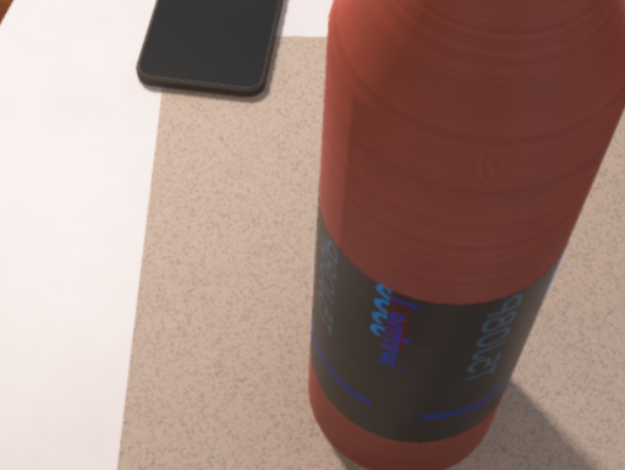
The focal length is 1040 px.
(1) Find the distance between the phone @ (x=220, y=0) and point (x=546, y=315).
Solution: 10.5 inches.
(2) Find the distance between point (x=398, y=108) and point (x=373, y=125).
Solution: 0.4 inches.
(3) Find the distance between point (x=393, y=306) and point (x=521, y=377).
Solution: 6.7 inches.
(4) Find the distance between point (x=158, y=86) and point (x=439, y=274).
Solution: 12.1 inches.
